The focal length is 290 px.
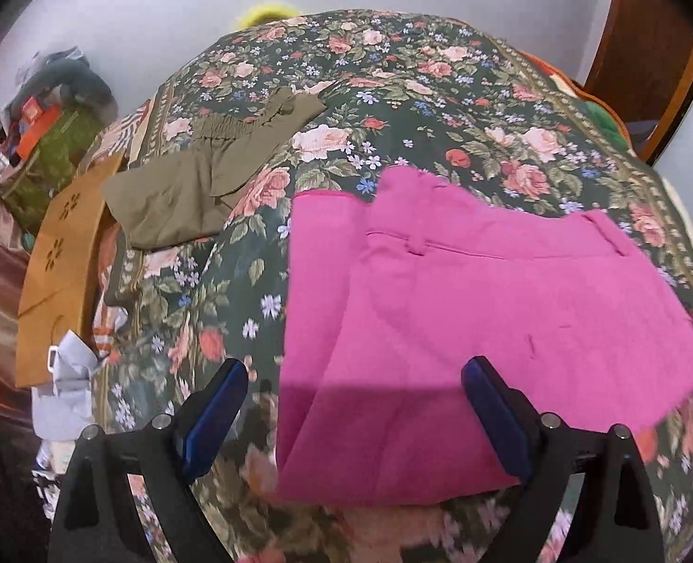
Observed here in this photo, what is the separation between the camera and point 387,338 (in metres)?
0.12

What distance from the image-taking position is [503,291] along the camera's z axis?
0.13 meters

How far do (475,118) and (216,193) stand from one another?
342mm

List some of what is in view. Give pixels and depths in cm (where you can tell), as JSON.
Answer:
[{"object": "wooden board", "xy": [60, 272]}, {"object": "floral bedspread", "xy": [401, 99], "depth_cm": 27.1}, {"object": "pink pants", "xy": [471, 328], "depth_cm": 11.9}]

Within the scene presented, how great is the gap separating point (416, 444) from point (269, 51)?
0.66 metres

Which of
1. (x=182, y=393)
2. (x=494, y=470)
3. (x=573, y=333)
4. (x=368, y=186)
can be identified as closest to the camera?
(x=494, y=470)

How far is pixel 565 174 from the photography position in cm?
23.4

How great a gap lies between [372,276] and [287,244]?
82mm

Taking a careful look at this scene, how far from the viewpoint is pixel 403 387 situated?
107 mm

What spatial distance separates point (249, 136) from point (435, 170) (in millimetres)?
267

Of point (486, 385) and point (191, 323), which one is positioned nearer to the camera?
point (486, 385)

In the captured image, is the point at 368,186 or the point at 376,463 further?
the point at 368,186

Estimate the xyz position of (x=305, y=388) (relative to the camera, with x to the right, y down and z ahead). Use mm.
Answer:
(-17, 44, 112)

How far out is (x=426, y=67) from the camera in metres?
0.37

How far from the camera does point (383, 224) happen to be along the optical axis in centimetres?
15.6

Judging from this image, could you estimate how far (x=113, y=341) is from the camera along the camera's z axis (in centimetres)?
23.5

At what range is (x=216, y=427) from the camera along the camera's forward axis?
77 millimetres

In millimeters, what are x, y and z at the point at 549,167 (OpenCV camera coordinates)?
(227, -130, 245)
